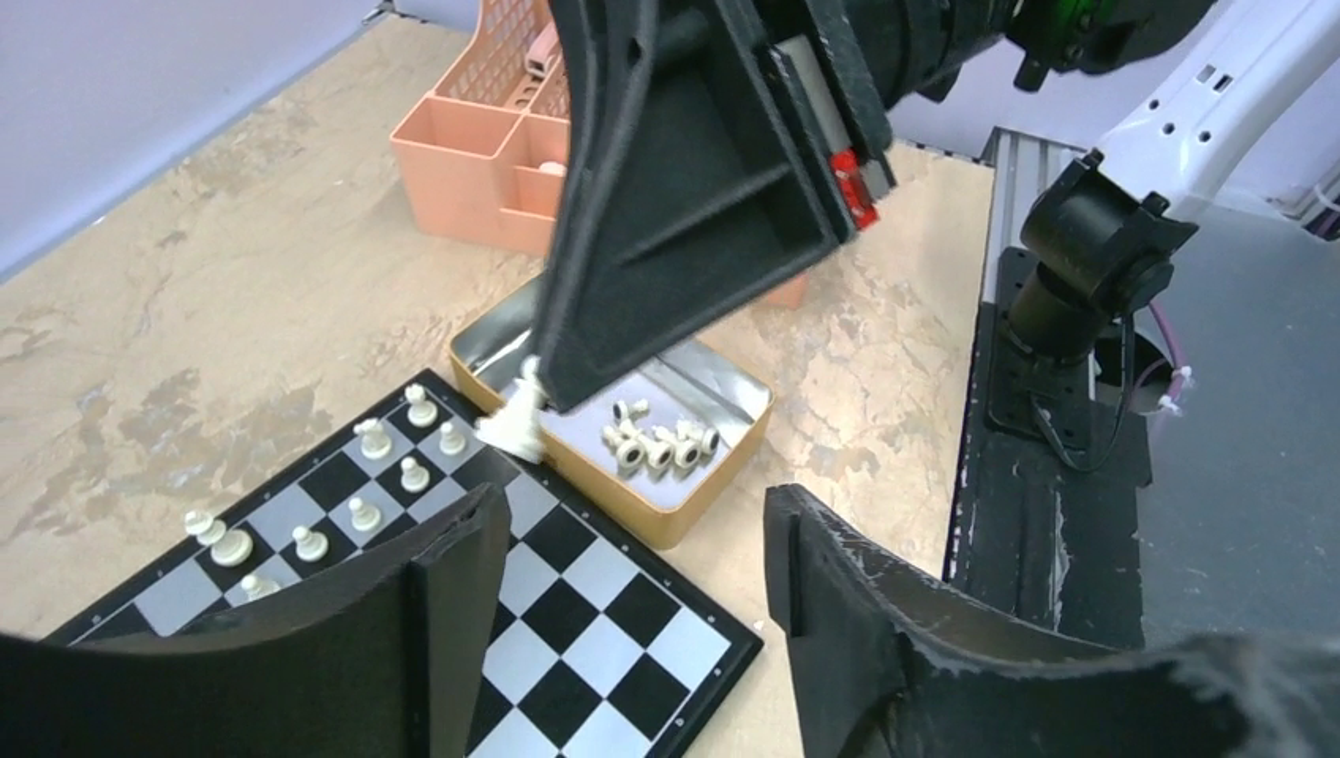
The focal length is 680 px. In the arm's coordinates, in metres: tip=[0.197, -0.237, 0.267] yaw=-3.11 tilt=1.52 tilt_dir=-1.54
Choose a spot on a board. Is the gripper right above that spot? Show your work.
Board: pixel (621, 656)
Where the gripper would land: (647, 749)
Gap right in the image ≈ -0.015 m
Gap up in the image ≈ 0.041 m
Image right, in the arm's axes = (cos(yaw), sin(yaw)) = (cos(-3.11), sin(-3.11)) = (-1.000, -0.032)
Image up, in the arm's axes = (-sin(yaw), cos(yaw)) = (0.032, -1.000)
Move = gap right × image right + gap up × image up = -0.015 × (-1.000, -0.032) + 0.041 × (0.032, -1.000) = (0.016, -0.041) m
New position = tip + move = (0.197, -0.237) + (0.016, -0.041) = (0.213, -0.278) m
Length of the move = √(0.016² + (-0.041)²) = 0.044 m
Lined up (within 0.02 m)? 0.044 ≥ 0.02, so no
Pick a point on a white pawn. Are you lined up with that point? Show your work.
White pawn: pixel (416, 395)
Where the gripper would land: (647, 749)
Gap right in the image ≈ -0.148 m
Gap up in the image ≈ 0.184 m
Image right, in the arm's axes = (cos(yaw), sin(yaw)) = (cos(-3.11), sin(-3.11)) = (-1.000, -0.032)
Image up, in the arm's axes = (-sin(yaw), cos(yaw)) = (0.032, -1.000)
Move = gap right × image right + gap up × image up = -0.148 × (-1.000, -0.032) + 0.184 × (0.032, -1.000) = (0.154, -0.179) m
New position = tip + move = (0.197, -0.237) + (0.154, -0.179) = (0.351, -0.416) m
Length of the move = √(0.154² + (-0.179)²) = 0.236 m
Lined up (within 0.02 m)? 0.236 ≥ 0.02, so no
